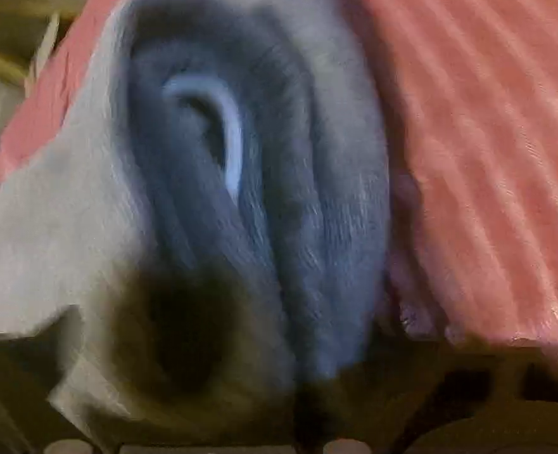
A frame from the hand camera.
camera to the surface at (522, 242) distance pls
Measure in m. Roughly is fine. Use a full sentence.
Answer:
Measured from the camera, the surface at (522, 242) is 0.11 meters away.
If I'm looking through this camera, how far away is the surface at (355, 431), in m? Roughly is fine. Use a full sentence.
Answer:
The surface at (355, 431) sits 0.07 meters from the camera.
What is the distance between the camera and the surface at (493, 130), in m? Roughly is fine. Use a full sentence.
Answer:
The depth of the surface at (493, 130) is 0.12 meters.
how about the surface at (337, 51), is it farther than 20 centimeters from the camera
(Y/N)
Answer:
N
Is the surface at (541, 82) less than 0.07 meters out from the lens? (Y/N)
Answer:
N
